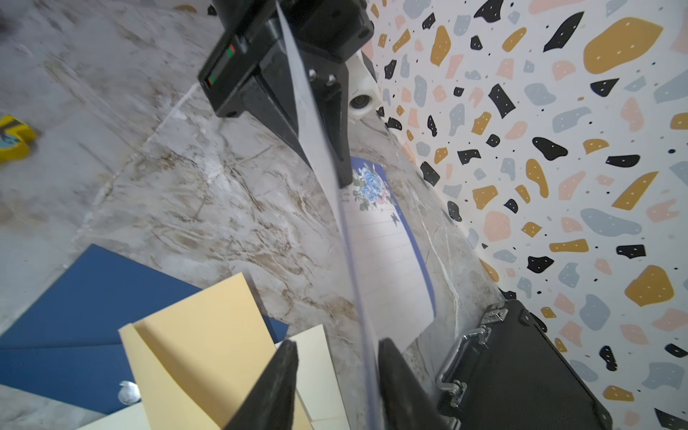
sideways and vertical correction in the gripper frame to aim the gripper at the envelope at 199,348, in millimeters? Left 137 mm, then down 126 mm
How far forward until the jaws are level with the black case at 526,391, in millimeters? About 126 mm
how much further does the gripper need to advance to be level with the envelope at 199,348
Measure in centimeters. About 9.1 cm
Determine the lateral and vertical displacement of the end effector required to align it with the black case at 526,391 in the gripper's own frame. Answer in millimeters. Right 247 mm, then down 251 mm
